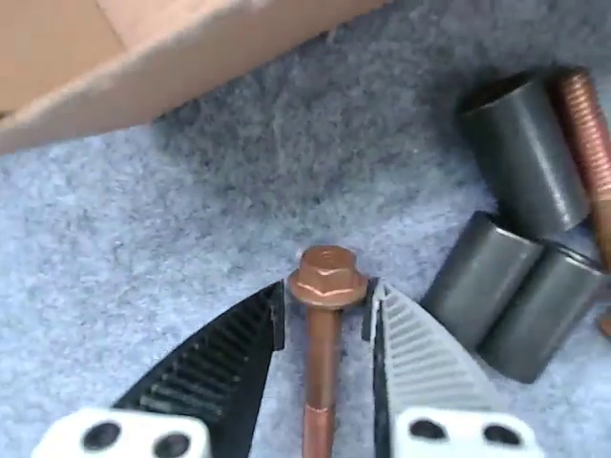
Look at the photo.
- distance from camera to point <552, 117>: 9.8 cm
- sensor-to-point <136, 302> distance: 12.8 cm
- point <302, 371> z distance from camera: 13.8 cm
